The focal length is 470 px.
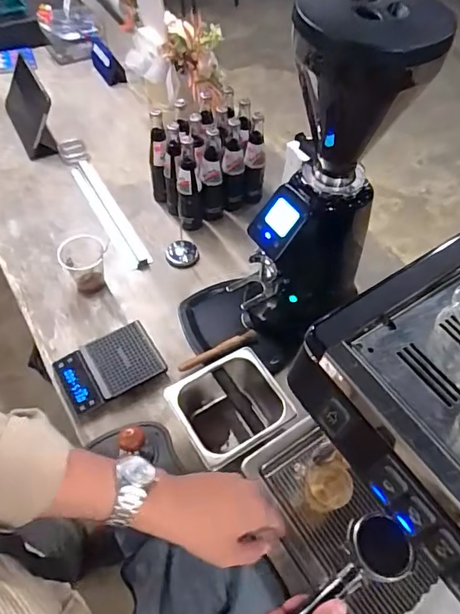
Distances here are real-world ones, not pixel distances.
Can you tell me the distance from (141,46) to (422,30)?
3.291 ft

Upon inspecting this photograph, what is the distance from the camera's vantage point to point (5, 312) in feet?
6.73

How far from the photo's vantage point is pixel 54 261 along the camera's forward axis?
3.604ft

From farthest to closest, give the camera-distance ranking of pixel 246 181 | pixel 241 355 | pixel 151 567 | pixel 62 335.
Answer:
pixel 246 181
pixel 62 335
pixel 241 355
pixel 151 567

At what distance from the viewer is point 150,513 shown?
18.57 inches

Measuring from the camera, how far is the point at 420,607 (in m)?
0.56

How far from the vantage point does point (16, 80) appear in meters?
1.52

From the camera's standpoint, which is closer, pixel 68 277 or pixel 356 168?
pixel 356 168

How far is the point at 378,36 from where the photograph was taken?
56.6 cm

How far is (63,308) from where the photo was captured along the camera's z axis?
1040 millimetres

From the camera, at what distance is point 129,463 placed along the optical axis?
1.593 ft

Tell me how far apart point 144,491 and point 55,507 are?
81 millimetres

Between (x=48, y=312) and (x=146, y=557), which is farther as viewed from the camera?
(x=48, y=312)

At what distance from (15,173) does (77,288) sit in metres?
0.49

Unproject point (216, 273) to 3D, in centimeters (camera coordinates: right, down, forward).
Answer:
(-3.1, -7.8, 108.4)

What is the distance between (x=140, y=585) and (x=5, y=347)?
5.085ft

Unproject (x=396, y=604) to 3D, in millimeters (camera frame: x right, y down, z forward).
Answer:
(200, 355, 564)

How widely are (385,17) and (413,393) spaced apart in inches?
18.37

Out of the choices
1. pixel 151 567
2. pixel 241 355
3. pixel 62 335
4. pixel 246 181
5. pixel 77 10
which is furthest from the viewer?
pixel 77 10

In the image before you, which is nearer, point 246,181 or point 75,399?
point 75,399

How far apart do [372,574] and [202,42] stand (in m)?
1.20

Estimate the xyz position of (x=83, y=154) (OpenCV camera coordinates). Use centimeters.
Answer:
(-39.7, -41.6, 129.6)

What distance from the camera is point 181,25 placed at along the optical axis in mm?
1127
